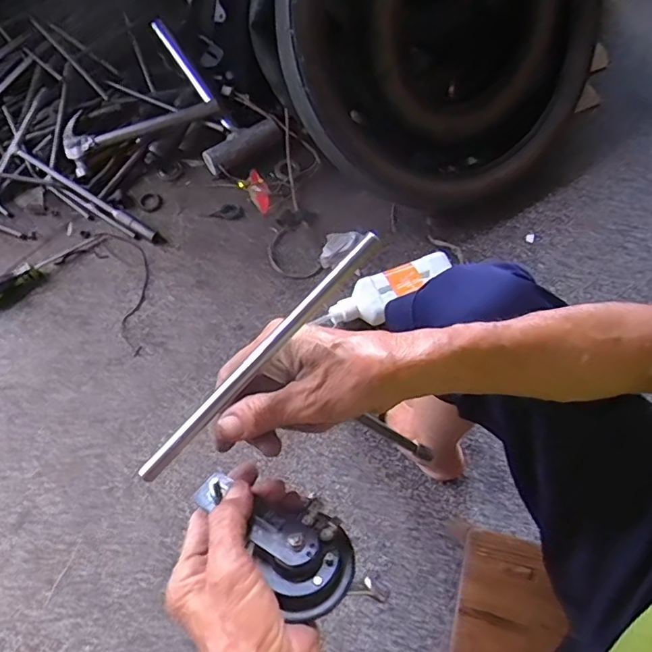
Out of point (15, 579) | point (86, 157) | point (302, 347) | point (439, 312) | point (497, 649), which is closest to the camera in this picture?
point (302, 347)

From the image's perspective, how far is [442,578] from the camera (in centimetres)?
76.8

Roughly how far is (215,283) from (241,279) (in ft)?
0.15

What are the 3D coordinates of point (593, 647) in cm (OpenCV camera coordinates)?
(23.2, 27.9, 46.3)

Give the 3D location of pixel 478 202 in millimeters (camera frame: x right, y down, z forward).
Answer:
(286, -232, 1000)

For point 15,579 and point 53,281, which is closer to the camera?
point 15,579

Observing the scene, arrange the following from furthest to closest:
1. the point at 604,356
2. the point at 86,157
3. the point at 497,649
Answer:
the point at 86,157, the point at 497,649, the point at 604,356

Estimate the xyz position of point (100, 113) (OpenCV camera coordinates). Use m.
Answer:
(-0.436, -0.413, 1.034)

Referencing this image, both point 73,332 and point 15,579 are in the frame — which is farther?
point 73,332

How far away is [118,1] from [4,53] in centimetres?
24.8

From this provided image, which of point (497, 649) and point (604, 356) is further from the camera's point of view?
point (497, 649)

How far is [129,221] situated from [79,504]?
48.0 cm

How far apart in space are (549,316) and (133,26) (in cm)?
110.3

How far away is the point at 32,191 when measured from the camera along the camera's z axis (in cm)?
98.5

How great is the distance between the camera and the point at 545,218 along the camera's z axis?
102.2 centimetres

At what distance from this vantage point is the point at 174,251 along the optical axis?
0.95 metres

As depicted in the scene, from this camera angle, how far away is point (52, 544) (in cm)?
76.3

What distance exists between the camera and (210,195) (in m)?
1.00

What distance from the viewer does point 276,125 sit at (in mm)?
1014

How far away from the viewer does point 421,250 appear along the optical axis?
0.97m

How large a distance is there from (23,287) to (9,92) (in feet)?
1.38

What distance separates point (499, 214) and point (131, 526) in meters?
0.83

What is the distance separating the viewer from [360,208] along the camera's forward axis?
0.97 meters
